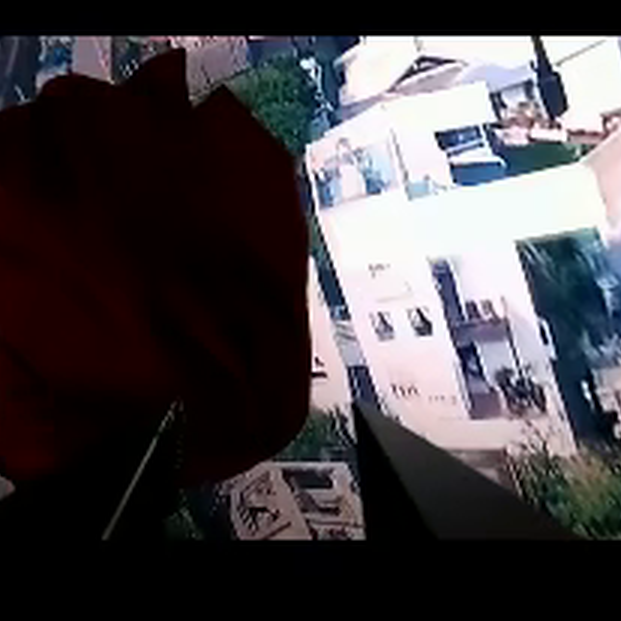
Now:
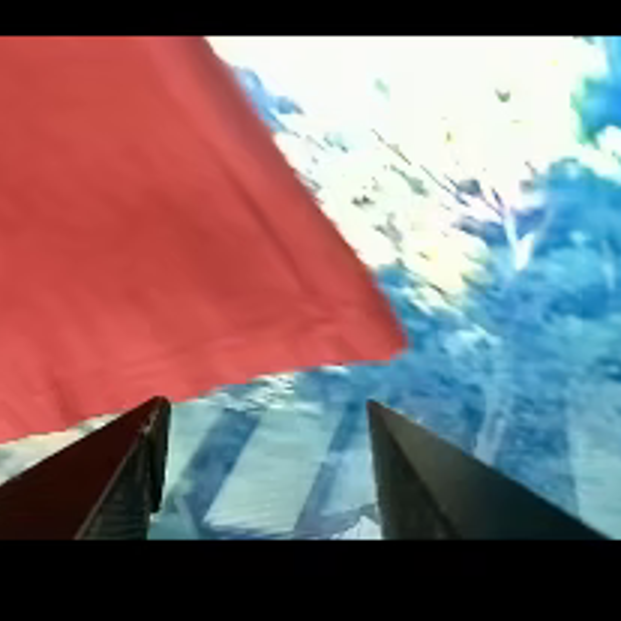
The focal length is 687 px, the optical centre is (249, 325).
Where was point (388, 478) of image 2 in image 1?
on the gripper
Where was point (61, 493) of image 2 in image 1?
on the gripper
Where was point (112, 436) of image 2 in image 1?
on the gripper
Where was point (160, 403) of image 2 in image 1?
on the gripper
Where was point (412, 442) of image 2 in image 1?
on the gripper
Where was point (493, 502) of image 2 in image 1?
on the gripper
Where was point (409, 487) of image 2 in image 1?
on the gripper
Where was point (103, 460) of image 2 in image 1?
on the gripper
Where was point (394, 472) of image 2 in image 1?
on the gripper
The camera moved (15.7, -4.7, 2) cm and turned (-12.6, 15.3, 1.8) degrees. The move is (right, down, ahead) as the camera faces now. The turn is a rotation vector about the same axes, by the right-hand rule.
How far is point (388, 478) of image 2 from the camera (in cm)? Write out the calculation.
Match in image 1: it moves with the camera, so can't triangulate
Depth ≈ 17.6 cm
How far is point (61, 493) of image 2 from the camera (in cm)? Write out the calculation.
Match in image 1: it moves with the camera, so can't triangulate
Depth ≈ 13.6 cm
